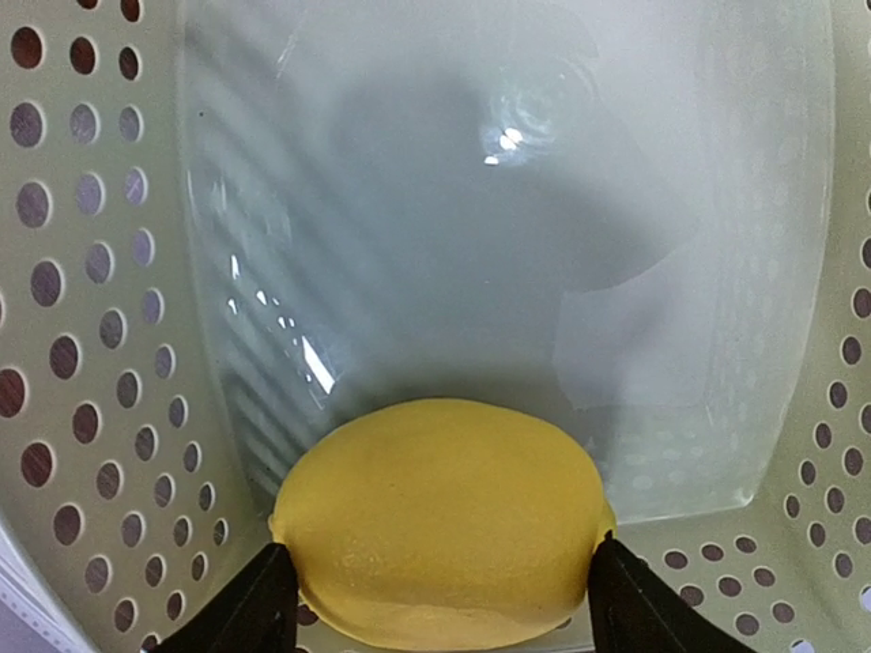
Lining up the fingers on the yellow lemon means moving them 0.2 cm left and 1.7 cm up.
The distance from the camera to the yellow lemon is 8.5 cm.
